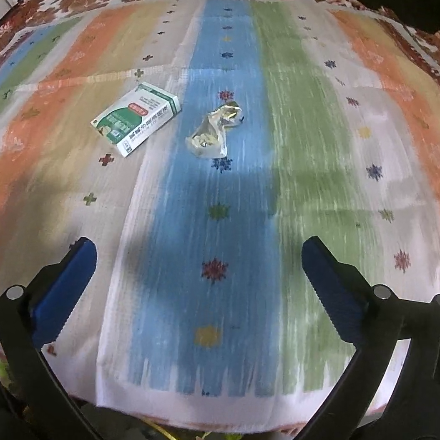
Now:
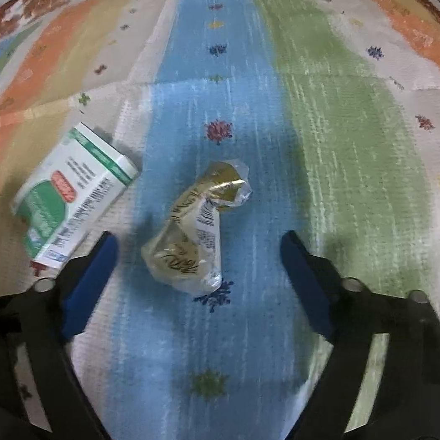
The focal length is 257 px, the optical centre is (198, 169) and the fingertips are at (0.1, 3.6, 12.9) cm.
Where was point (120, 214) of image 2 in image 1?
[168, 130]
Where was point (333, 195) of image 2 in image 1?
[287, 128]
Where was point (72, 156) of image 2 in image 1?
[142, 96]
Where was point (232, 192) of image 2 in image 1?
[233, 113]
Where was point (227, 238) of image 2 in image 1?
[229, 140]
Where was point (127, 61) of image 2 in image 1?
[167, 55]
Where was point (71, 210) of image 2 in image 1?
[144, 120]
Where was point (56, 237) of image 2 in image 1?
[132, 133]
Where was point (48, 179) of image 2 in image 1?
[125, 107]
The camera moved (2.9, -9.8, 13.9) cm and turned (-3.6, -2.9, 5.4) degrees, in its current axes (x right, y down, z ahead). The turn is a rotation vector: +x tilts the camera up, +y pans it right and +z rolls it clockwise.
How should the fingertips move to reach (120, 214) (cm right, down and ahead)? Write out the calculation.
Same point in image 1: (168, 130)
Lens distortion: small
Corrected for the turn = (168, 130) rotated by (3.6, 2.9, -5.4) degrees = (177, 116)
Shift in y = 116 − 214 = -98 px
Pixels from centre = 116 − 169 = -53 px
Depth = (focal length × move down − pixels from centre × move ahead) / shift = (257 × (-9.8) − (-53) × 13.9) / (-98) = (-2518.6 − (-736.7)) / (-98) = -1781.9 / (-98) = 18.2 cm
Right of the camera ≈ -5.8 cm
Down from the camera ≈ 3.4 cm
From the fingertips = (right, down, depth) − fingertips = (-5.8, 3.4, 18.2) − (0.1, 3.6, 12.9) = (-5.9, -0.2, 5.3) cm
Is that point where the fingertips would close? no
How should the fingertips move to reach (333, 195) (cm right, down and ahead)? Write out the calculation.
Same point in image 1: (287, 128)
Lens distortion: too large to triangulate
Estimated depth ≈ 15.5 cm
Right of the camera ≈ 9.0 cm
Down from the camera ≈ 1.8 cm
From the fingertips = (right, down, depth) − fingertips = (9.0, 1.8, 15.5) − (0.1, 3.6, 12.9) = (8.9, -1.8, 2.6) cm
Is that point where the fingertips would close? no
